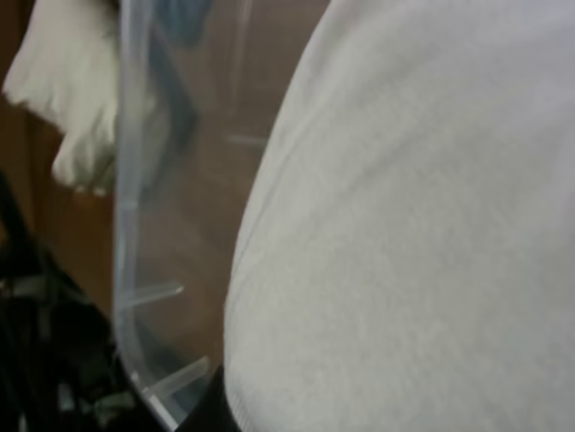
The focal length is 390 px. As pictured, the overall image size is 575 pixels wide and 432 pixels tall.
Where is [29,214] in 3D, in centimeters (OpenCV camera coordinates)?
(-46.9, -0.3, 70.0)

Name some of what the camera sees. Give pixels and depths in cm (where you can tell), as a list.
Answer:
- white garment (471, 216)
- container wall (135, 240): 14.5 cm

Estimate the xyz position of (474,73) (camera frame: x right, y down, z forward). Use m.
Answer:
(0.050, -0.038, 0.102)

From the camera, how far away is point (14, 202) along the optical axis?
0.21 meters

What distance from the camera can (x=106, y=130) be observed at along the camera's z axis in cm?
31.5

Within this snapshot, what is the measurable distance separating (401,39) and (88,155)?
30.1 centimetres

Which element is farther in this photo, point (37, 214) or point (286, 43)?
point (37, 214)

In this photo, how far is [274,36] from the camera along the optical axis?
0.23 m

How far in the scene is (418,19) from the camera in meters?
0.11

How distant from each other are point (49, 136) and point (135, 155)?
1.836 ft

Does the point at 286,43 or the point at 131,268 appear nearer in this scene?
the point at 131,268

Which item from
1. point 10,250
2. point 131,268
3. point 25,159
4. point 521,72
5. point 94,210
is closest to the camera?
point 521,72

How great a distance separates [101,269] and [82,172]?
22.1 cm

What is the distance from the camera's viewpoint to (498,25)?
0.341 ft

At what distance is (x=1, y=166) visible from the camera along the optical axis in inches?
25.38

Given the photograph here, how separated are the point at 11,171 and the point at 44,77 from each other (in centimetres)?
38.9

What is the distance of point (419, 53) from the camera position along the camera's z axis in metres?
0.11

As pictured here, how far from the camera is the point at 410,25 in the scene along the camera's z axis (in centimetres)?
11.0
